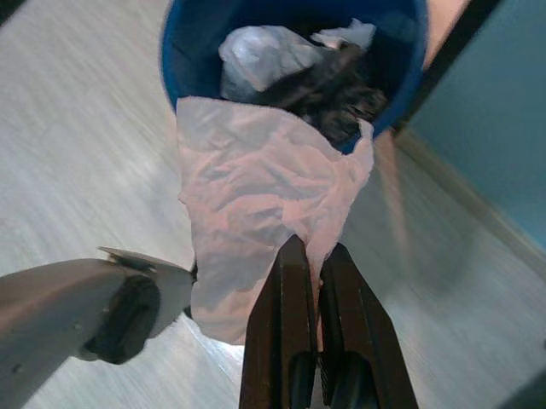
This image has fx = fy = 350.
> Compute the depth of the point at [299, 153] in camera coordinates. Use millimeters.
123 mm.
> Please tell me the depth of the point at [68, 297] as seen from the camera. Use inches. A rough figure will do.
10 in.
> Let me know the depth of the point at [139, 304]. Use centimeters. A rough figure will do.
31 cm.
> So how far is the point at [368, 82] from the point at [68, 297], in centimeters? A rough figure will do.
39 cm.
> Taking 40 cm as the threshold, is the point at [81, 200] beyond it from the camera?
Yes.
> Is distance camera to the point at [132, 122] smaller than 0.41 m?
No.
